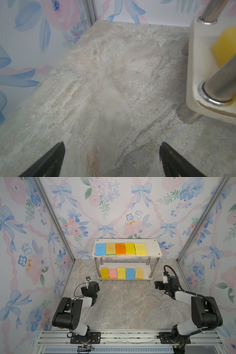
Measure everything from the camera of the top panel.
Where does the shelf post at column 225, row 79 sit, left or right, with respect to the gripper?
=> Right
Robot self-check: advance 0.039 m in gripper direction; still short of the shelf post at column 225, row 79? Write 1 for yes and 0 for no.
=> 0
